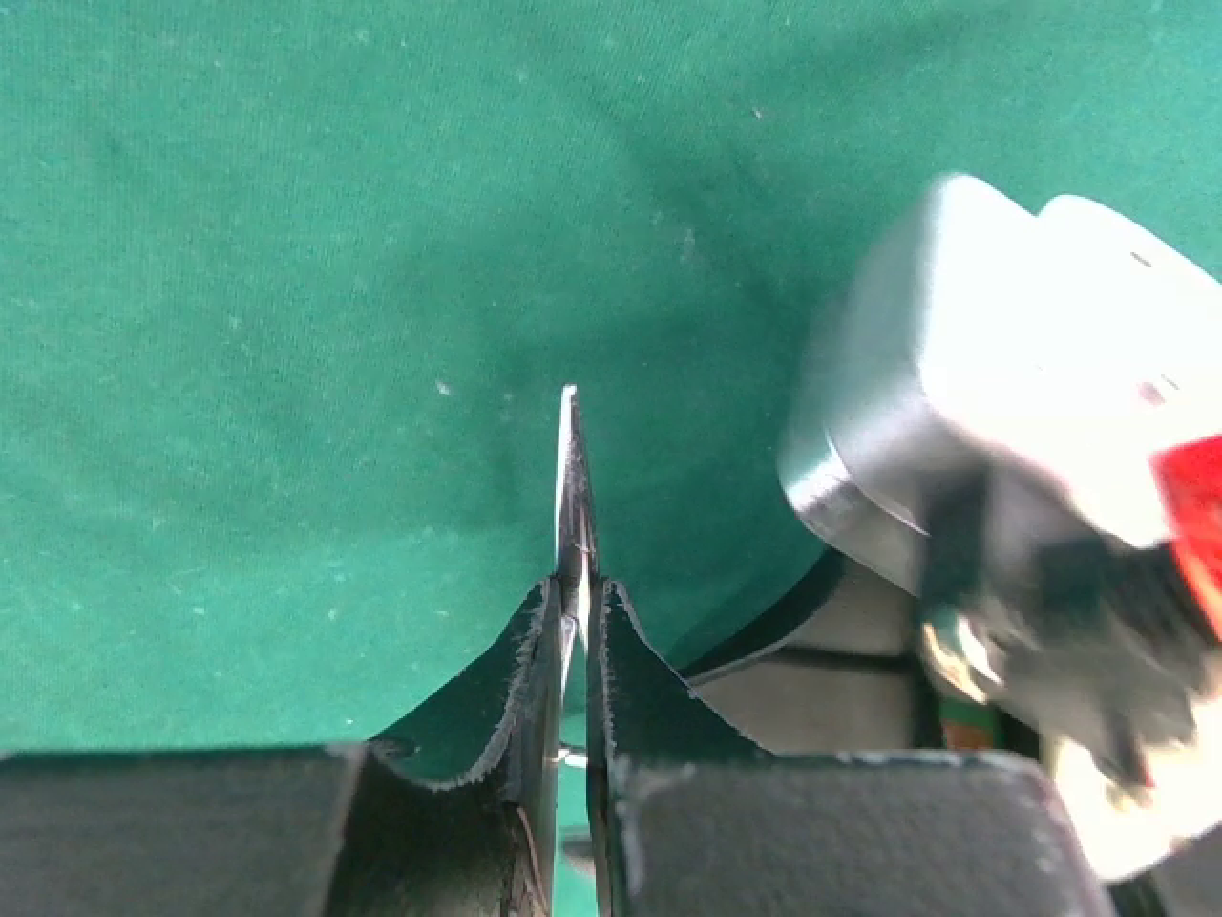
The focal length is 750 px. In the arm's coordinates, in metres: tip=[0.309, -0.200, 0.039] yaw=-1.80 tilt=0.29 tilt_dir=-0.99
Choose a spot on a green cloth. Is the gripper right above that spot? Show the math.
Green cloth: at (319, 243)
Going straight down, the gripper lands at: (564, 512)
Error right in the image ≈ -0.039 m
Error up in the image ≈ 0.065 m
Image right, in the arm's axes = (cos(yaw), sin(yaw)) = (cos(-1.80), sin(-1.80)) = (-0.227, -0.974)
Image up, in the arm's axes = (-sin(yaw), cos(yaw)) = (0.974, -0.227)
Move = error right * image right + error up * image up = -0.039 * (-0.227, -0.974) + 0.065 * (0.974, -0.227) = (0.072, 0.023) m
Goal = tip + move = (0.309, -0.200) + (0.072, 0.023) = (0.381, -0.177) m
Distance to move = sqrt(0.072^2 + 0.023^2) = 0.076 m
Lined up (within 0.02 m)? 0.076 >= 0.02, so no
